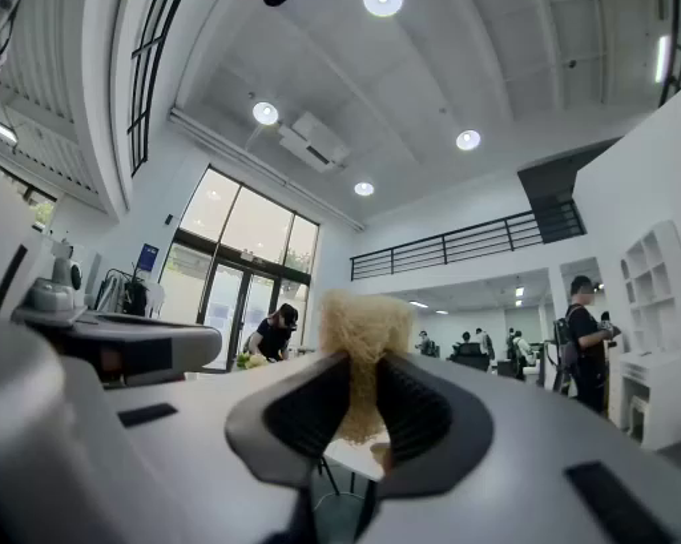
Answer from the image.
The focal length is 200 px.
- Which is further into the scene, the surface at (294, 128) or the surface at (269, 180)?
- The surface at (269, 180).
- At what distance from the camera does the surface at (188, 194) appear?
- 3.5 meters.
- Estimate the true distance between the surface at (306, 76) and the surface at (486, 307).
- 8.5 meters.
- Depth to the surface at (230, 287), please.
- 4.2 meters.
